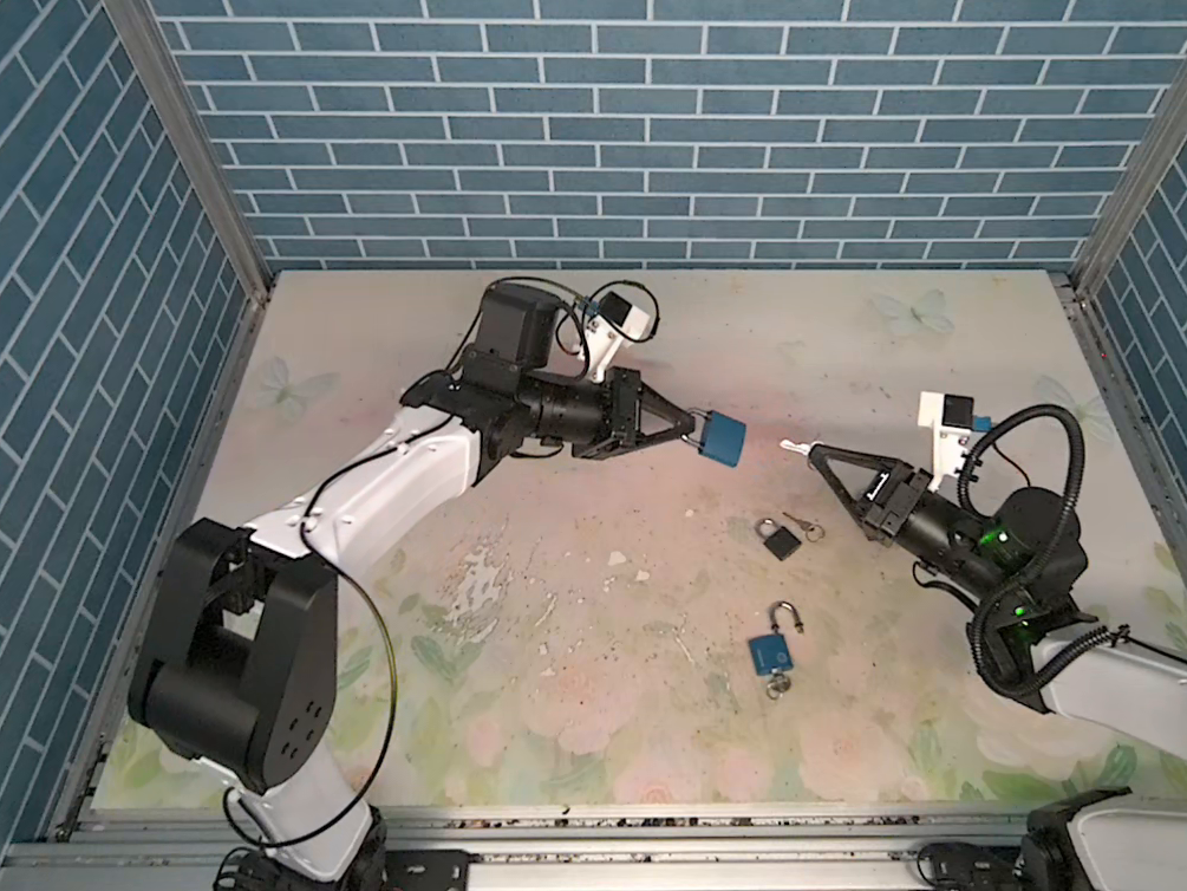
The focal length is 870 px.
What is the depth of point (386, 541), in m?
0.558
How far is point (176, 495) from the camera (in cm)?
106.4
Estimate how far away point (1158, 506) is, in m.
1.040
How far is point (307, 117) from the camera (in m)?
1.063
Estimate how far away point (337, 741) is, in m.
0.841
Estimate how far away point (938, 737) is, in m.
0.847
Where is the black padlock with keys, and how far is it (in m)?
(782, 540), 0.976 m
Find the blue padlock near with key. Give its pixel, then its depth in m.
(770, 654), 0.883 m
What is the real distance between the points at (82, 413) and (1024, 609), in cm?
90.0
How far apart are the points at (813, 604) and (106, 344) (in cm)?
80.5
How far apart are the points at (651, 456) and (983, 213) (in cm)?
57.1
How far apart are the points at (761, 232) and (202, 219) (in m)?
0.745
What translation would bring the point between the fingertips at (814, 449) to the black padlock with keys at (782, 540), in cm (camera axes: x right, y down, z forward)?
0.0, 12.1, 17.8
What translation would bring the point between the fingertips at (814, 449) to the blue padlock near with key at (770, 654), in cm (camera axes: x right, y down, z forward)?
-2.7, 21.7, 8.5
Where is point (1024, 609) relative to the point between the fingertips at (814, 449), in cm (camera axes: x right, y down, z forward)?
14.2, 11.2, -11.7
